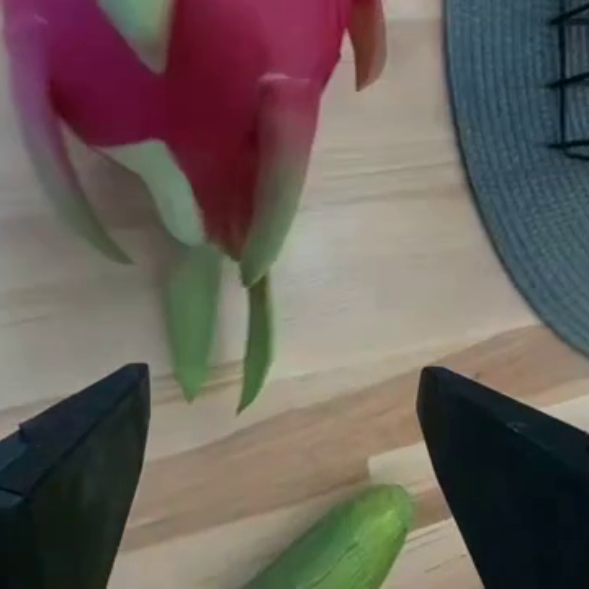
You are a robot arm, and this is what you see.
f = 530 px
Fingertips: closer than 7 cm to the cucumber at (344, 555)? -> no
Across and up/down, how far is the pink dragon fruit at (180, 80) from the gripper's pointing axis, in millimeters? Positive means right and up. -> -24, 60
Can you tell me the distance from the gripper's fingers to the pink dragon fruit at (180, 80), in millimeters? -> 69
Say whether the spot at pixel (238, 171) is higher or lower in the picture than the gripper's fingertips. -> higher
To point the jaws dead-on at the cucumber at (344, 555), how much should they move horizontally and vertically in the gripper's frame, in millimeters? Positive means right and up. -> 27, -107
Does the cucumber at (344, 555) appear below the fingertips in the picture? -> yes
